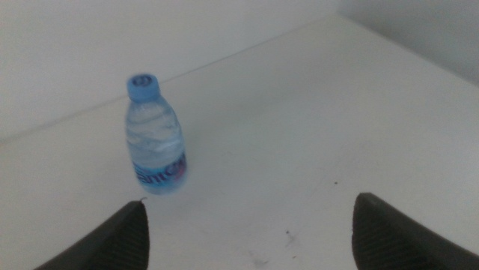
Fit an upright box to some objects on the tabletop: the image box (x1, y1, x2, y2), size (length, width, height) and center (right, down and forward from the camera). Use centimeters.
1. clear plastic water bottle: [126, 74, 186, 194], [5.7, 3.9, 16.5], [-9.8, 1.2, 40.1] cm

